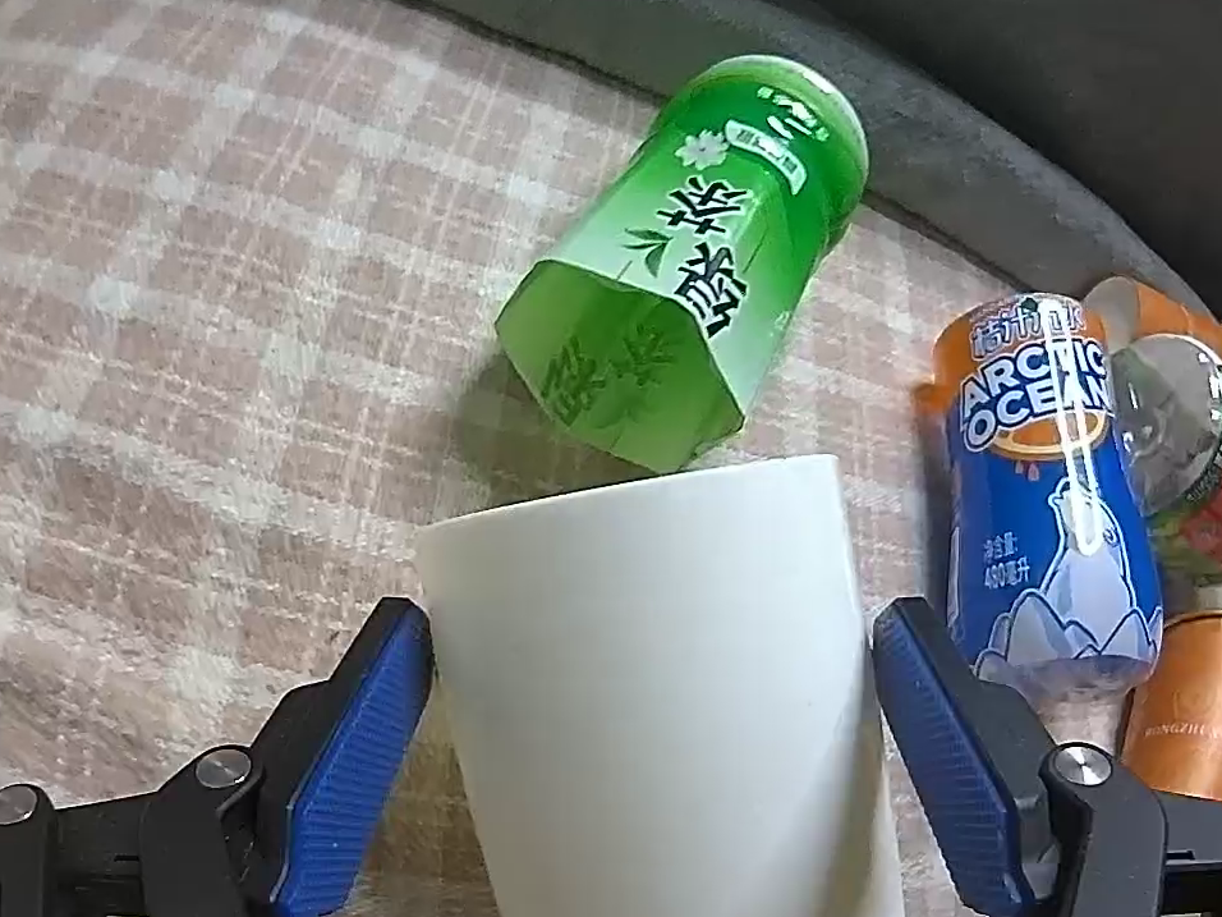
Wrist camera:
The green bottle at pixel x=651, y=324 — depth? Answer: Looking through the camera, the green bottle at pixel x=651, y=324 is about 16.0 cm away.
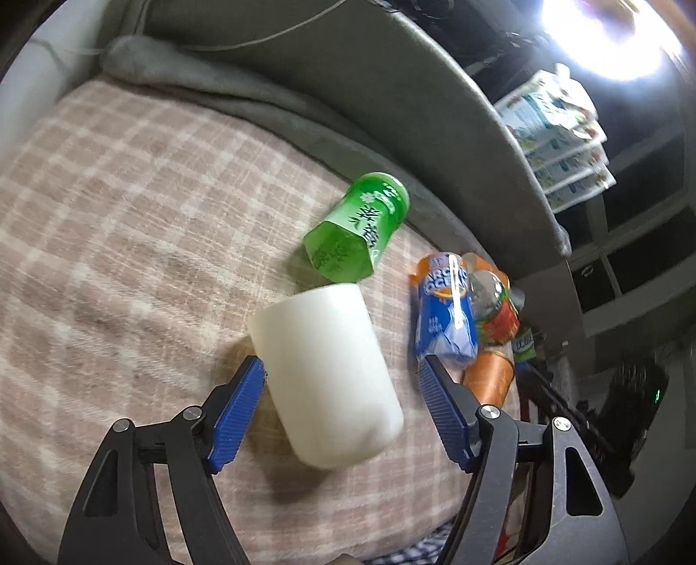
The green bottle at pixel x=346, y=246 — depth? Answer: Looking through the camera, the green bottle at pixel x=346, y=246 is about 20.0 cm away.
